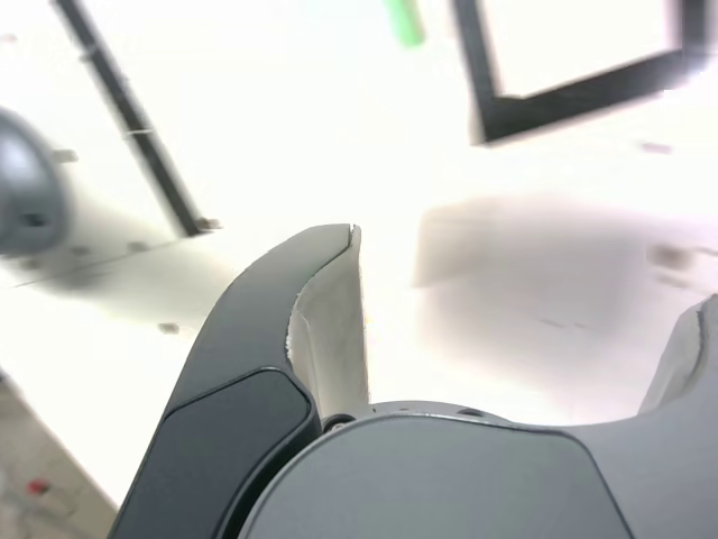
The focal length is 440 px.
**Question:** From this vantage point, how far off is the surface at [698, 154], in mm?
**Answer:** 190

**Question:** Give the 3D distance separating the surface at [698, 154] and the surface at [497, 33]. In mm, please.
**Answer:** 103

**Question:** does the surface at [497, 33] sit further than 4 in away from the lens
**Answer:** yes

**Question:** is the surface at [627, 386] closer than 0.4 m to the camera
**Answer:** yes

